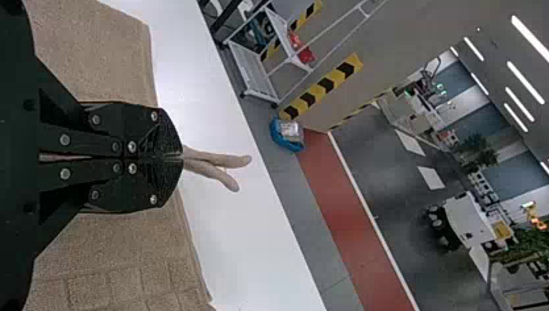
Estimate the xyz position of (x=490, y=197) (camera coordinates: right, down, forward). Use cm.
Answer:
(968.4, 186.3, 1257.3)

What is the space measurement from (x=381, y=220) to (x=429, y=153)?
6873 mm

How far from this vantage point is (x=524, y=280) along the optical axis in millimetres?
6897

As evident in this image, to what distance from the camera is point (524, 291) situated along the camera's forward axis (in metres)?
4.956

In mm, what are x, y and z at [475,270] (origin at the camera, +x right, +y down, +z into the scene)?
(3650, 2089, 5081)

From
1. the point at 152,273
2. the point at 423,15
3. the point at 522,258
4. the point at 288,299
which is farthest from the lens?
the point at 522,258

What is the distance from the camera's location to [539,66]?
5361 millimetres

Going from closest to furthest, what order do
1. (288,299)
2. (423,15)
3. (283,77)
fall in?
1. (288,299)
2. (423,15)
3. (283,77)

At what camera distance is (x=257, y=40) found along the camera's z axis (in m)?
2.766

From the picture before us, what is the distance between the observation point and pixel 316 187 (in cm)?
235.2

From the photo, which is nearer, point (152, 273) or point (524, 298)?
point (152, 273)

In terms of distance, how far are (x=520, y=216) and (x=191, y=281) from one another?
1606.9 cm

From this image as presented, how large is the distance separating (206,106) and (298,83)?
75.93 inches

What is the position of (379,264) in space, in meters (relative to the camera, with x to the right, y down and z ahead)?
(0.923, 0.952, 2.480)

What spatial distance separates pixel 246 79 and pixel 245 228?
199.3 cm

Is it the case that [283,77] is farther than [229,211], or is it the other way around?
[283,77]

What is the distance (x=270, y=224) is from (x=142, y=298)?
0.224 metres

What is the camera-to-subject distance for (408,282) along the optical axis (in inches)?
107.65

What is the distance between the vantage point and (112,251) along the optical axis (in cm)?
26.6

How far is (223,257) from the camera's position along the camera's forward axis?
1.184 feet

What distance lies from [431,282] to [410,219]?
2.835ft

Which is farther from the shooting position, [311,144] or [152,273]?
[311,144]

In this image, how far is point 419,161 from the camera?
6.667m
